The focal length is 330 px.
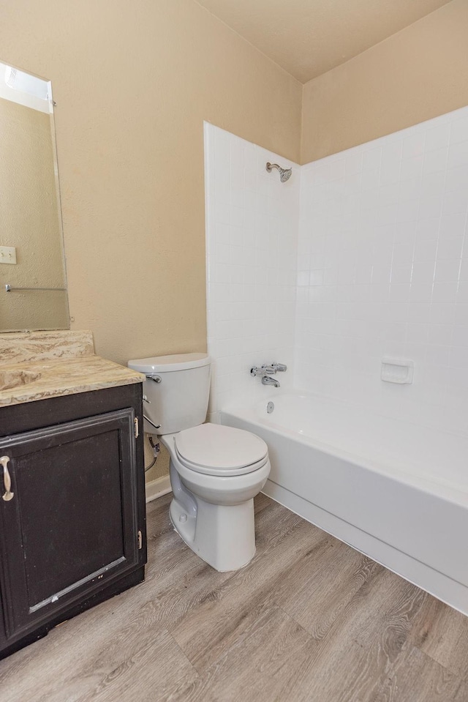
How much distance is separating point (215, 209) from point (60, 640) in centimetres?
202

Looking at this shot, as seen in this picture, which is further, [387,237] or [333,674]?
[387,237]

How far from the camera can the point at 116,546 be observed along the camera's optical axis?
1.18 meters

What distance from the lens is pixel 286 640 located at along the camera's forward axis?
1107mm

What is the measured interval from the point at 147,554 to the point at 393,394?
160 cm

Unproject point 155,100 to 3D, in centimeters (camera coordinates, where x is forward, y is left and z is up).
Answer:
(162, 38, 122)

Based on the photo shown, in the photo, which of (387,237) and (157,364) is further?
(387,237)

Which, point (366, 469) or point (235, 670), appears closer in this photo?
point (235, 670)

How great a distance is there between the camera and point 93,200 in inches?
58.1

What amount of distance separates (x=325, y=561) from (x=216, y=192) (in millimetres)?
1954

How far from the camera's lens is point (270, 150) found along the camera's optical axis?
7.17 ft

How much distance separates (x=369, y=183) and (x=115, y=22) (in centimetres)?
153

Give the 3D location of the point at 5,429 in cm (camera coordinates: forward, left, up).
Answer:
(90, 62, -21)

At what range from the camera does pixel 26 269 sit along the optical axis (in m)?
1.35

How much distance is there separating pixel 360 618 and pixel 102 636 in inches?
35.1

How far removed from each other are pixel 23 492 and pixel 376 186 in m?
2.29

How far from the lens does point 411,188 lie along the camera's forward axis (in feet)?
6.14

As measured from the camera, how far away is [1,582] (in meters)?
0.94

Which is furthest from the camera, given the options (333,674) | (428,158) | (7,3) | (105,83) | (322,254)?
(322,254)

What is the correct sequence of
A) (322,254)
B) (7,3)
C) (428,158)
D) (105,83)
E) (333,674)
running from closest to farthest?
(333,674) → (7,3) → (105,83) → (428,158) → (322,254)

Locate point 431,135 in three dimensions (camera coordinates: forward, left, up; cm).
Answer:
(177, -105, 115)

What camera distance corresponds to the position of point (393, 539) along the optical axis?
1.36 m

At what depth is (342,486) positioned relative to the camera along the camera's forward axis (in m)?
1.51
